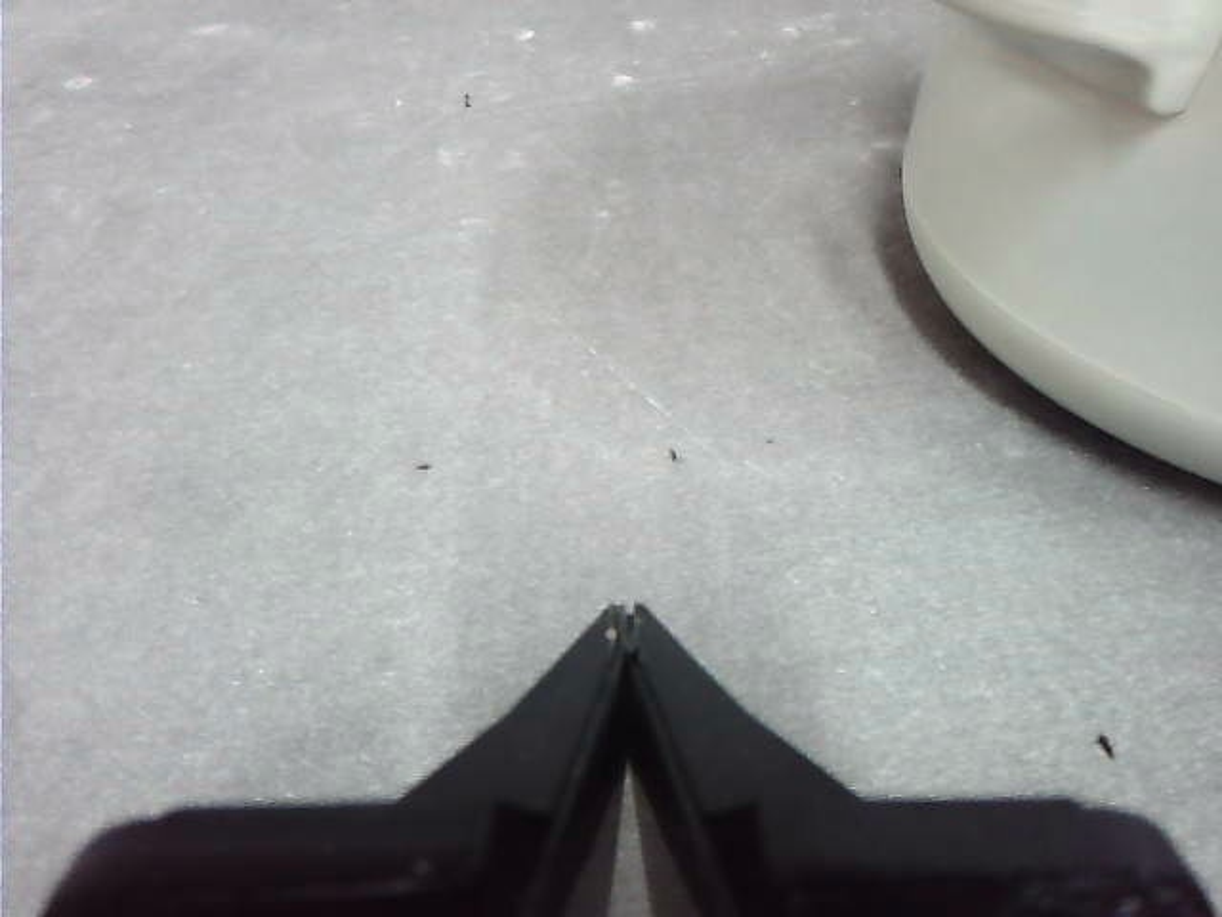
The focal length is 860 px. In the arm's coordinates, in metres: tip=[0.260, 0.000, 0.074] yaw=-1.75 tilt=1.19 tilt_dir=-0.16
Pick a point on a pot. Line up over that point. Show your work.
Pot: pixel (1072, 247)
Going straight down, the gripper lands at: (640, 824)
Gap right in the image ≈ 0.105 m
Gap up in the image ≈ 0.105 m
Image right, in the arm's axes = (cos(yaw), sin(yaw)) = (cos(-1.75), sin(-1.75)) = (-0.178, -0.984)
Image up, in the arm's axes = (-sin(yaw), cos(yaw)) = (0.984, -0.178)
Move = gap right · image right + gap up · image up = 0.105 · (-0.178, -0.984) + 0.105 · (0.984, -0.178) = (0.085, -0.122) m
New position = tip + move = (0.260, 0.000) + (0.085, -0.122) = (0.345, -0.122) m
Distance to move = √(0.085² + (-0.122)²) = 0.149 m
Already lined up (within 0.02 m)? 0.149 ≥ 0.02, so no
